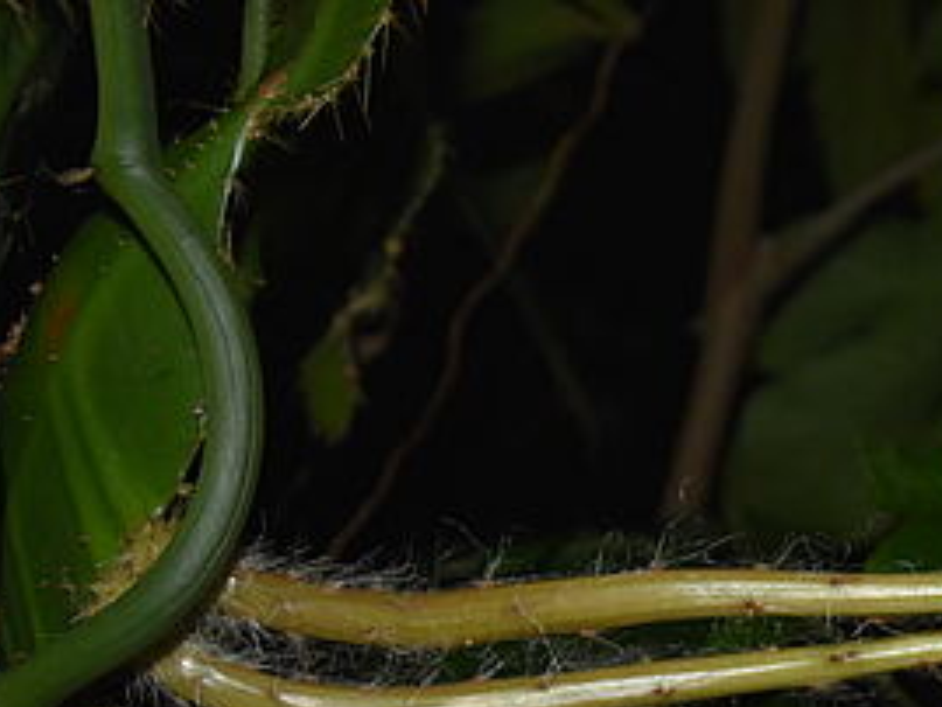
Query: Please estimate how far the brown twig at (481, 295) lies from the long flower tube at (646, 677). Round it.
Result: About 12 inches
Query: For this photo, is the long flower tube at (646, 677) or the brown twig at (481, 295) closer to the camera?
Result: The long flower tube
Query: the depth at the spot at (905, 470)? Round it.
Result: About 28 inches
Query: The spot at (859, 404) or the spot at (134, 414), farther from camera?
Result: The spot at (859, 404)
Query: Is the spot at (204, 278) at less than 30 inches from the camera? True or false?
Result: True
